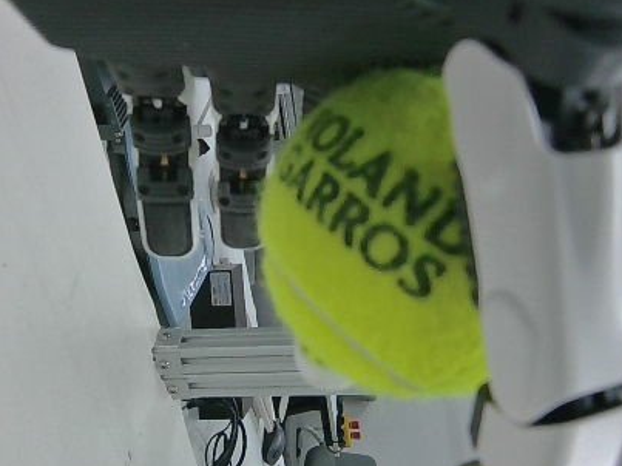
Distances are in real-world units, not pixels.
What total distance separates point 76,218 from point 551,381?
1.520ft

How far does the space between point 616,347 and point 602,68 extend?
1.20 inches

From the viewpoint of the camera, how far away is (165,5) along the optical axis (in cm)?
8.5

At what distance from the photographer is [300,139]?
0.11 meters

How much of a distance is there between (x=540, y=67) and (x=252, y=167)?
0.451 feet

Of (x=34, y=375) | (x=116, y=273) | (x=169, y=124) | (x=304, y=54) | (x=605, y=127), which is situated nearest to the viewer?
(x=605, y=127)

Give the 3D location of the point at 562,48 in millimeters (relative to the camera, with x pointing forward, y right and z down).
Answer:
(69, 23, -17)

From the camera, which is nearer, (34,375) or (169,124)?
(169,124)

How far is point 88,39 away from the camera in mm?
91

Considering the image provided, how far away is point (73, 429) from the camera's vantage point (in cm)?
47.1

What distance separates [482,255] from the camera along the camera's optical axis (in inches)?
3.25

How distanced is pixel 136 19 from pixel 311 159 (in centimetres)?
3.1

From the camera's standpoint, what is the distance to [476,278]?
9.3 cm

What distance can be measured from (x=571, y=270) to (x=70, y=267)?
0.45 m

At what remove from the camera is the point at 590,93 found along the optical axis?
7.2cm

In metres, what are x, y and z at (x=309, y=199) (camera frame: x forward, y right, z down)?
(0.103, 0.000, -0.005)

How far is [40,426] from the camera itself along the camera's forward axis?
42.6 centimetres

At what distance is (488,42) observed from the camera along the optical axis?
7.5 cm

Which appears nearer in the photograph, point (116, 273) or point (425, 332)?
point (425, 332)

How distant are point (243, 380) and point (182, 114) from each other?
483 mm

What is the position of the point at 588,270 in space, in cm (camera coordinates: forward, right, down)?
(7.7, 2.9, 0.4)

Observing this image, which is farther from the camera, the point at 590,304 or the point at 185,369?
the point at 185,369

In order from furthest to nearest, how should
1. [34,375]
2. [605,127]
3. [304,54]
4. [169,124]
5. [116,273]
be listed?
1. [116,273]
2. [34,375]
3. [169,124]
4. [304,54]
5. [605,127]
